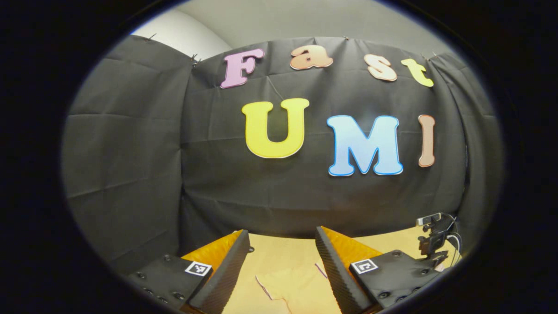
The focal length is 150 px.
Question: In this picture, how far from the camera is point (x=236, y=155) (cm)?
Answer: 80.0 cm.

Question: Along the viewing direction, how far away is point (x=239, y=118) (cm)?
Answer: About 83.7 cm.

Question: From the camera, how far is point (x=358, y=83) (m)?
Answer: Looks like 0.679 m.

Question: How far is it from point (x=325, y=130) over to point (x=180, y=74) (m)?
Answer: They're about 1.392 m apart.

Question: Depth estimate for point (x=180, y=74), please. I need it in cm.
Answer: The depth is 95.2 cm.

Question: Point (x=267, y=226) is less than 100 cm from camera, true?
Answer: yes

